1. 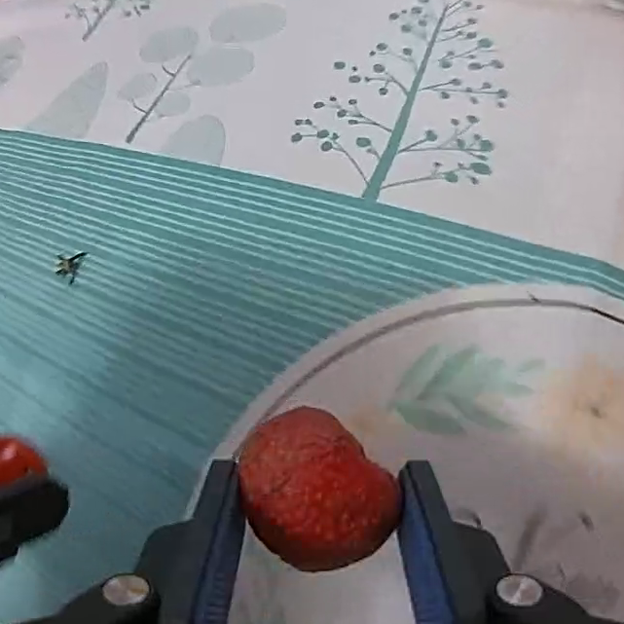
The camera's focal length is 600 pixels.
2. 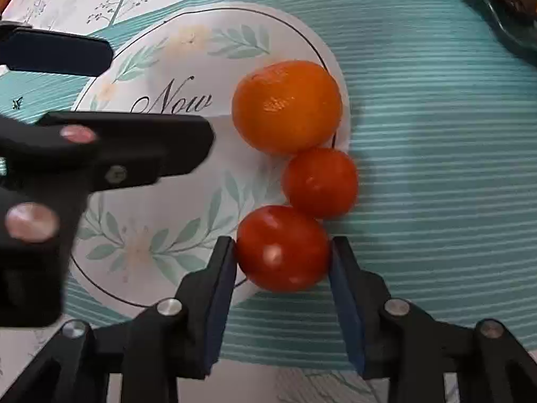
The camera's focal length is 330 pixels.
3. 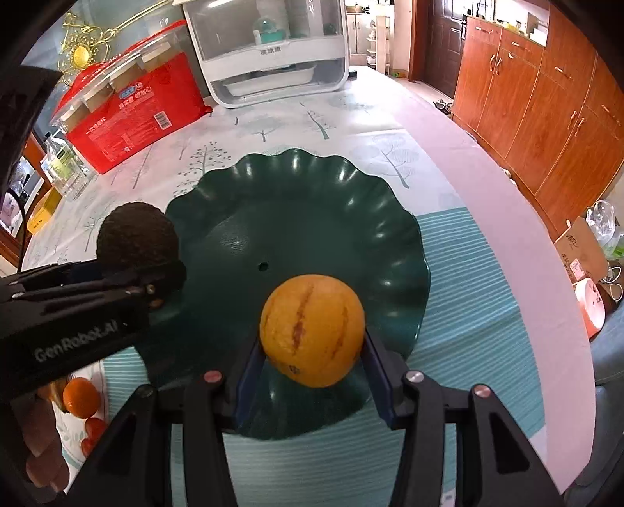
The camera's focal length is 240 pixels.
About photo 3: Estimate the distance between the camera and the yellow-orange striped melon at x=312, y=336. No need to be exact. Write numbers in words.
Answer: Four inches
